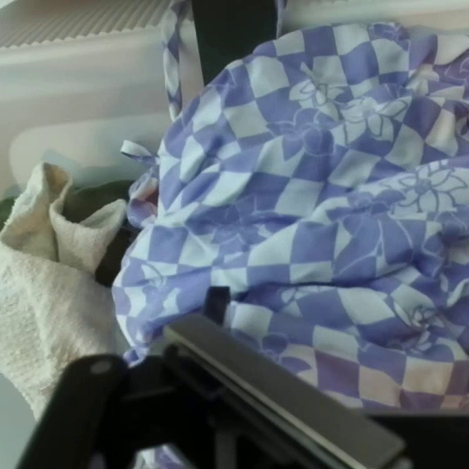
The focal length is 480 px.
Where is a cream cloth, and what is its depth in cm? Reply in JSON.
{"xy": [40, 299], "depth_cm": 24.5}
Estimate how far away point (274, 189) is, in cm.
17.5
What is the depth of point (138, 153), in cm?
27.1
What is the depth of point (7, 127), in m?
0.274
